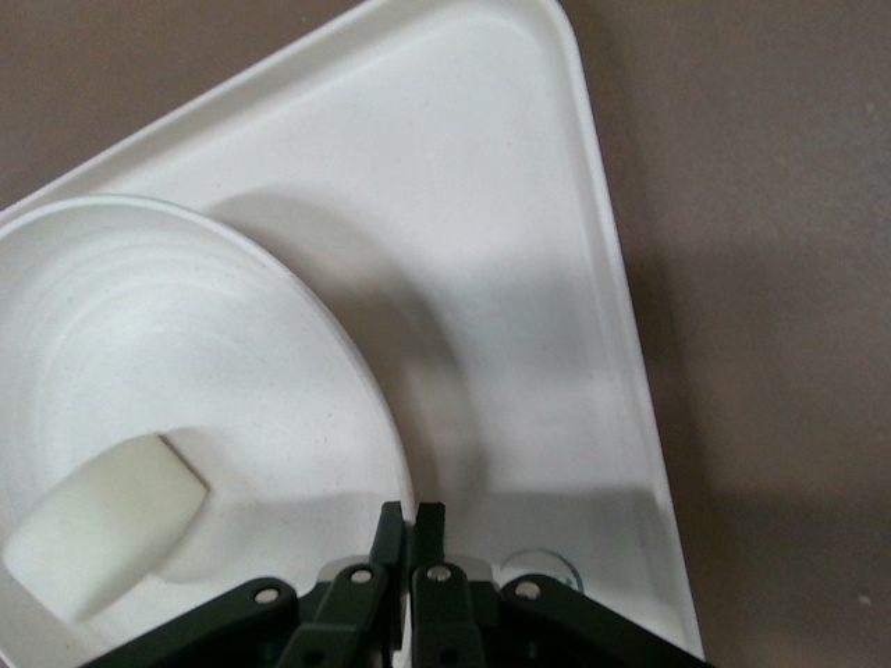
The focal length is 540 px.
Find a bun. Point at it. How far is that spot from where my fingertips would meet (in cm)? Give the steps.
Where the fingertips would meet: at (413, 532), depth ≈ 16.4 cm
Bun: at (105, 523), depth ≈ 17.0 cm
Ahead = object depth - fingertip depth = 17.0 - 16.4 = 0.6 cm
Right of the fingertips ≈ -9.9 cm
Down from the fingertips ≈ 0.0 cm
Distance = √(ahead² + right² + down²) = √(0.6² + (-9.9)² + 0.0²) = 9.9 cm
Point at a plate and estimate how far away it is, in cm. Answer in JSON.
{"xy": [181, 348], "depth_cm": 18.5}
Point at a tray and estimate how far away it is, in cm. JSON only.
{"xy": [529, 279], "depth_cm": 14.6}
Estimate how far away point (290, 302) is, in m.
0.165
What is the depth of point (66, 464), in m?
0.211
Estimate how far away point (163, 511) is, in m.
0.182
